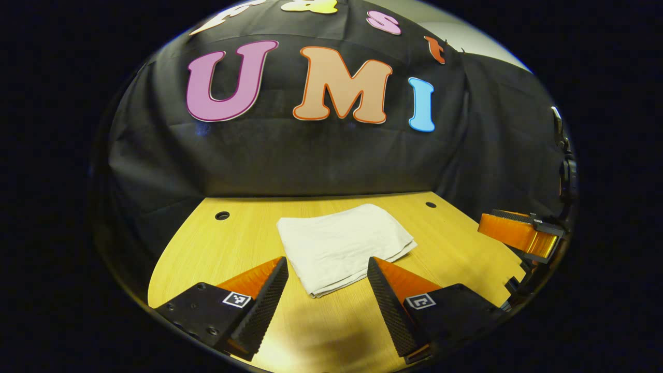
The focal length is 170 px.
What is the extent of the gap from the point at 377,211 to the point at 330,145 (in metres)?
0.267

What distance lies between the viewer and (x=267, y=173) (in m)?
0.506

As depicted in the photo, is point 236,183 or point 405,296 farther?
point 236,183

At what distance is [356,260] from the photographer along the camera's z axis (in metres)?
0.319

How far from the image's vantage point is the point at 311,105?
1.379 ft

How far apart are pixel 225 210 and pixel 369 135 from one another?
57.4cm

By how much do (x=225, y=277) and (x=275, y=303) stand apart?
0.279m

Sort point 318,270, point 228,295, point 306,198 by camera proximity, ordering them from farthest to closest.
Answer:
point 306,198, point 318,270, point 228,295

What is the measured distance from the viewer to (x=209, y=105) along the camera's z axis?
1.086 feet

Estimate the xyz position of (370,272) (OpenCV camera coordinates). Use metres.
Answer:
(0.037, 0.089, 0.135)

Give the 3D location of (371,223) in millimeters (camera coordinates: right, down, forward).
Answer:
(105, 101, 416)

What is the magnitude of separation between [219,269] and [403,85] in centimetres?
82.6

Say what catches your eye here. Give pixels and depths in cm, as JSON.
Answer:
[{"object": "counter", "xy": [217, 248], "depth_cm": 33.0}]

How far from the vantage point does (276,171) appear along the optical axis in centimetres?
51.1

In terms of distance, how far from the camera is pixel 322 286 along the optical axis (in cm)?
25.7

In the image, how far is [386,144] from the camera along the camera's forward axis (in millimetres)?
553

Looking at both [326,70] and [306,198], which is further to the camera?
[306,198]

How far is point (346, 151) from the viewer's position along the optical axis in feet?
1.737
